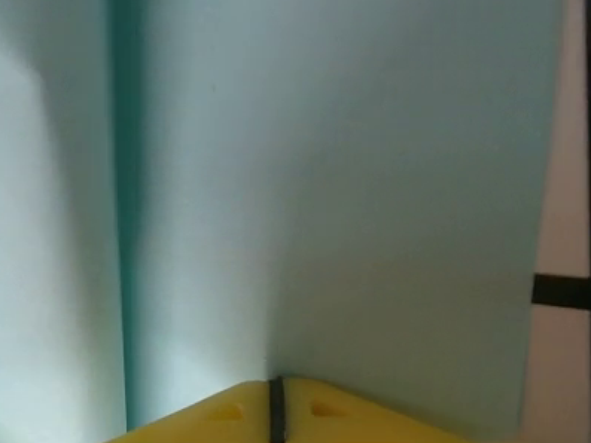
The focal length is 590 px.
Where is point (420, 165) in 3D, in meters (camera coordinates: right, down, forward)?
(0.014, -0.006, 0.065)

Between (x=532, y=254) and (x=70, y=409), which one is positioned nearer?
(x=532, y=254)

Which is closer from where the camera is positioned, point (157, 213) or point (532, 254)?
point (532, 254)

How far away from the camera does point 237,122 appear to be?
2.92 inches

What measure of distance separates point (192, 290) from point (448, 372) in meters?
0.041

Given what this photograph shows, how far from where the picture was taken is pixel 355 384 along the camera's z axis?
0.086m

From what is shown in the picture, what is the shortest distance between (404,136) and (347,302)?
26 mm

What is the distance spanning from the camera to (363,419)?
3.00 inches

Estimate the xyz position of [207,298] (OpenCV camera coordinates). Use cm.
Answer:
(-1.4, 1.2, 9.3)

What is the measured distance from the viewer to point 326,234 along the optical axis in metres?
0.076

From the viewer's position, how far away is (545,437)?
0.074 meters

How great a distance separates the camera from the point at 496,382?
0.242 feet

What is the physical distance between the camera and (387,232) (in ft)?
0.234

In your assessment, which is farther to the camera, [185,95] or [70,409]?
[70,409]

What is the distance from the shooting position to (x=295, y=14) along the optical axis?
0.063 metres

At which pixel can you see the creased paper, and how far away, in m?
(311, 130), 0.070 m

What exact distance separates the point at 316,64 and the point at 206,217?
0.030 metres
